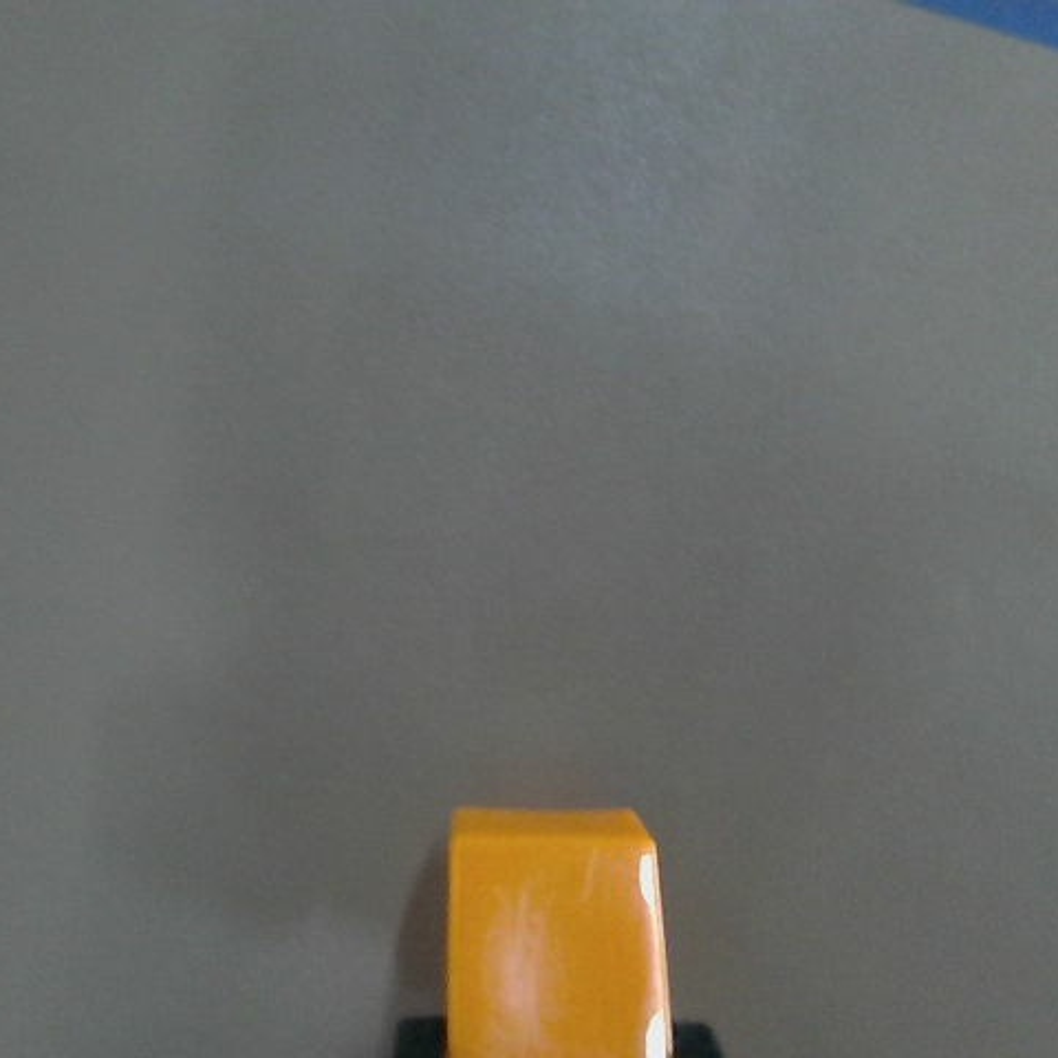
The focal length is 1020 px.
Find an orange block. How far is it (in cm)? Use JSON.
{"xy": [554, 891], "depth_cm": 15.7}
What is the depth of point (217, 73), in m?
0.185
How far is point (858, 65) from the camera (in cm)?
19.1
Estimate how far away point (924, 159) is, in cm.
19.0
